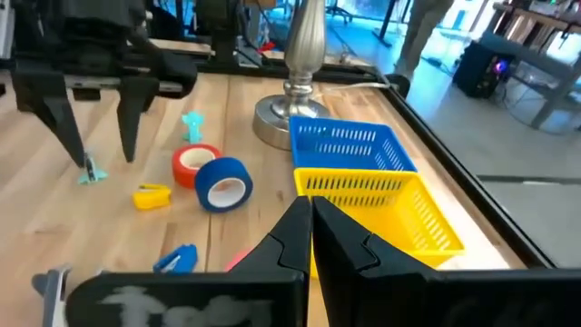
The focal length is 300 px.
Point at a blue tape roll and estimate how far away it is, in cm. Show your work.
Location: (222, 185)
Edge pixels: (198, 197), (247, 172)
Size in pixels = √((247 − 198)² + (197 − 172)²) = 55 px
Physical size ≈ 5.7 cm
Depth = focal length × physical size ÷ size in pixels = 300 × 5.7 ÷ 55 = 31.1 cm
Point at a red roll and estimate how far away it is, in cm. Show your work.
Location: (192, 155)
Edge pixels: (175, 180), (206, 144)
Size in pixels = √((206 − 175)² + (180 − 144)²) = 48 px
Physical size ≈ 6.1 cm
Depth = focal length × physical size ÷ size in pixels = 300 × 6.1 ÷ 48 = 38.1 cm
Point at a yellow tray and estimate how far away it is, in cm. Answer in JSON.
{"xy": [382, 196], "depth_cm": 36.4}
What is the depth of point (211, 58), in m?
0.642
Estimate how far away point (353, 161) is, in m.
0.449
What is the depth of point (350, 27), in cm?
458.8
